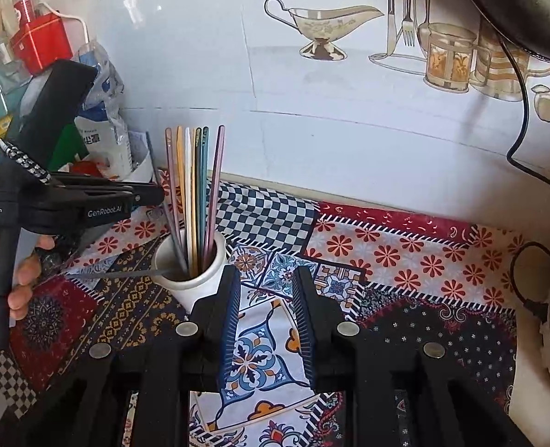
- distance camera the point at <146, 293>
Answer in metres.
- 0.393m
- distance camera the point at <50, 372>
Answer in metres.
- 0.295m
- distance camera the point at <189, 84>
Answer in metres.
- 0.384m
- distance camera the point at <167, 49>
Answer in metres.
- 0.347m
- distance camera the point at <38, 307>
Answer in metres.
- 0.373m
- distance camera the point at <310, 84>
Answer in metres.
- 0.316m
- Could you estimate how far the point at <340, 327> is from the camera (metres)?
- 0.083m
